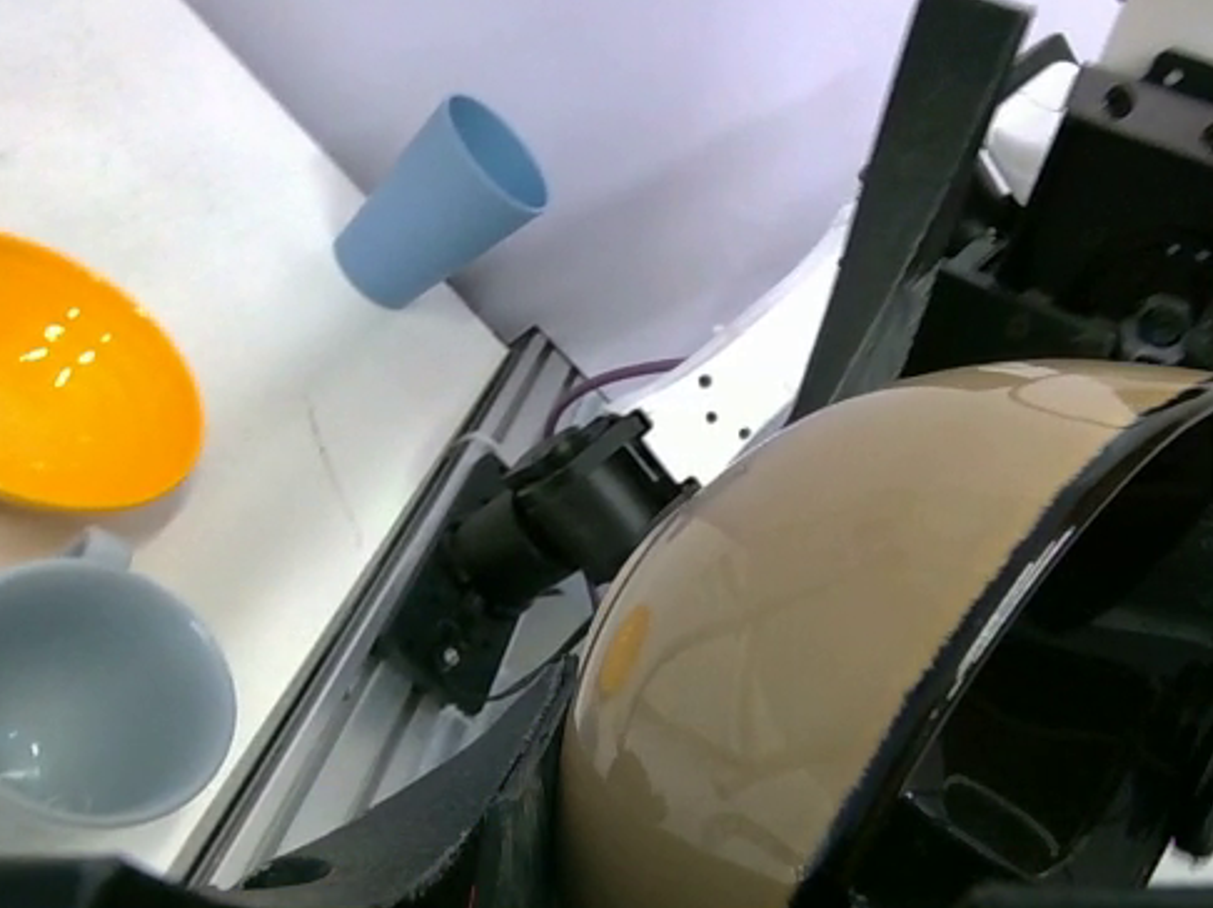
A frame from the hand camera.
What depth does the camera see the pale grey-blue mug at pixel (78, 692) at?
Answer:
roughly 0.33 m
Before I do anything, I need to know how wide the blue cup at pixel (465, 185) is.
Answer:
roughly 0.07 m
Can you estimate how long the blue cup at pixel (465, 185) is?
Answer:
roughly 0.15 m
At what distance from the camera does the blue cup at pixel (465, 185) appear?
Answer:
roughly 0.58 m
